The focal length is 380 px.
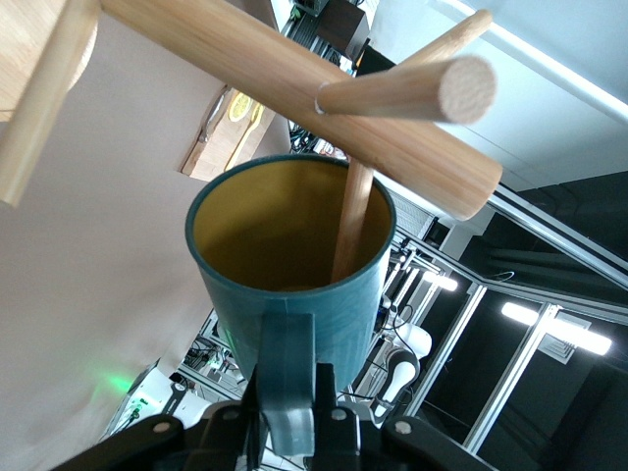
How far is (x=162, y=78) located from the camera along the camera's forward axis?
445 mm

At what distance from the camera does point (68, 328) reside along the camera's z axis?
56.3cm

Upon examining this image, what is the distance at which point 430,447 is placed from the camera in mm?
99

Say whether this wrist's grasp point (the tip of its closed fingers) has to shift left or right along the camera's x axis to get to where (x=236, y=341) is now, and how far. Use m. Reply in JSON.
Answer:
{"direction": "left", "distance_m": 0.022}

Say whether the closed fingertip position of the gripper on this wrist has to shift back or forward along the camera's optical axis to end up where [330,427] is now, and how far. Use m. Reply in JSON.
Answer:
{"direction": "back", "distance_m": 0.055}

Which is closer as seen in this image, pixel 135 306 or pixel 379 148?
pixel 379 148

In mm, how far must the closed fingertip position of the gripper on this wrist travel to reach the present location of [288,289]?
70

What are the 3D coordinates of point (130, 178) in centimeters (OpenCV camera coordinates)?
(-24.7, -8.1, 49.9)

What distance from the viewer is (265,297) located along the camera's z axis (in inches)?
4.81

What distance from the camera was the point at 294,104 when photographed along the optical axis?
0.130m

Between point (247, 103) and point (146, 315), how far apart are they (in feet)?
1.835

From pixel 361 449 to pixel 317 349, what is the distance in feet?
0.150

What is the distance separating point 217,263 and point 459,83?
129mm

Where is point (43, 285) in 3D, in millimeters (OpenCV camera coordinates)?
(-324, 54, 446)

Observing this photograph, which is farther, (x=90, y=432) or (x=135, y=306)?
(x=90, y=432)

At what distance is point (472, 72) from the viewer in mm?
70

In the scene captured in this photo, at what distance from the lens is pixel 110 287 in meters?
0.625

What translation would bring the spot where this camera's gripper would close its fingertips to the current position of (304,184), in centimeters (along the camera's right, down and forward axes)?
(0.4, -8.8, 1.7)

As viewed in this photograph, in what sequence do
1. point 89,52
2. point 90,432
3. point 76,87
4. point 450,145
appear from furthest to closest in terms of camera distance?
point 90,432 → point 76,87 → point 89,52 → point 450,145

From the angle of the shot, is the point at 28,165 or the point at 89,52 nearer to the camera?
the point at 28,165

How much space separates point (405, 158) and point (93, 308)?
0.635 metres

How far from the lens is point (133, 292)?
744 millimetres

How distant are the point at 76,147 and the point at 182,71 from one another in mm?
172

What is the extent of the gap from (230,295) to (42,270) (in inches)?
16.36

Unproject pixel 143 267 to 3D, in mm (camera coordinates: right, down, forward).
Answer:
(-330, 53, 721)

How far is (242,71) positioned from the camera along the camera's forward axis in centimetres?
12.9

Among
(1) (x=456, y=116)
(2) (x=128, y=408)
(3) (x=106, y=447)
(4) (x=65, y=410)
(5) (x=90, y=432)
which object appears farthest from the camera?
(2) (x=128, y=408)
